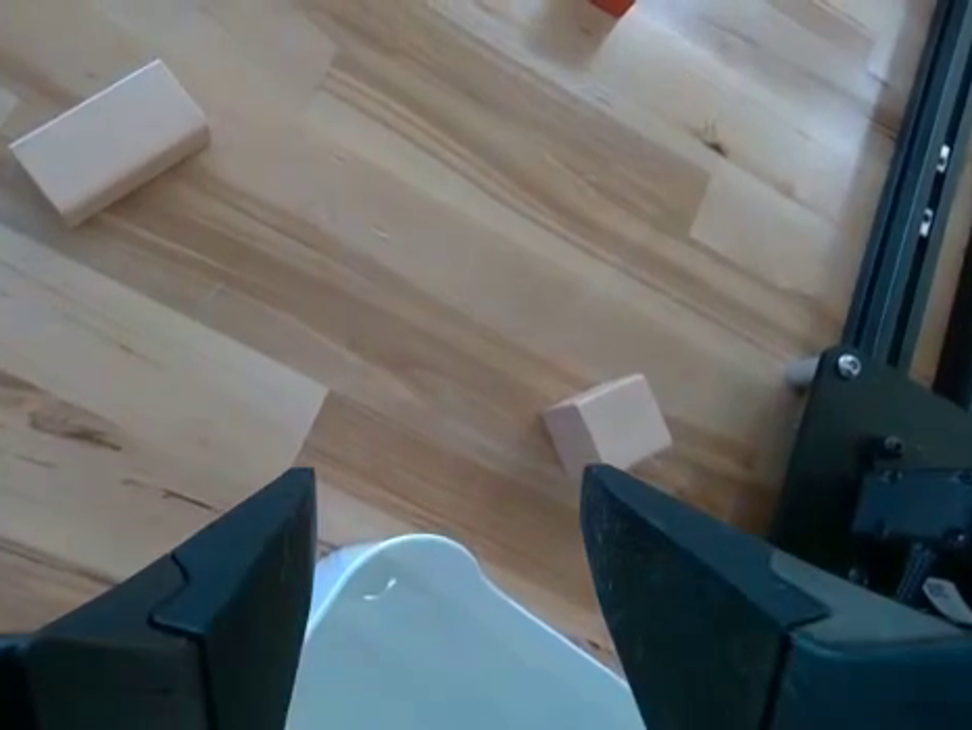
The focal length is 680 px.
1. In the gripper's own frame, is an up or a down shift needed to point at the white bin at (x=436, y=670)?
In the end effector's frame, pointing straight at the white bin at (x=436, y=670) requires the gripper to move down.
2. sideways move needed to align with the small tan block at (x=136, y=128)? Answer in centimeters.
For the fingers to line up with the small tan block at (x=136, y=128), the hand should shift 10.2 cm to the left.
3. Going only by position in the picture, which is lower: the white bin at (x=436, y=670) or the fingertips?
In the picture, the white bin at (x=436, y=670) appears lower than the fingertips.
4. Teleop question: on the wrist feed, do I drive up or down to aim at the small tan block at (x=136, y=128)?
To face the small tan block at (x=136, y=128) head-on, the arm should shift in its camera frame up.
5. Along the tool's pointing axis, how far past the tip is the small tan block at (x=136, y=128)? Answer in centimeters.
Projected onto the approach axis, the distance from the fingertips to the small tan block at (x=136, y=128) comes to 15.8 cm.
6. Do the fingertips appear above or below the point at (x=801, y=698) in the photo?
In the photo, the fingertips are above the point at (x=801, y=698).
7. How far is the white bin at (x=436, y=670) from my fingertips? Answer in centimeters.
The distance from the fingertips to the white bin is 16.0 cm.
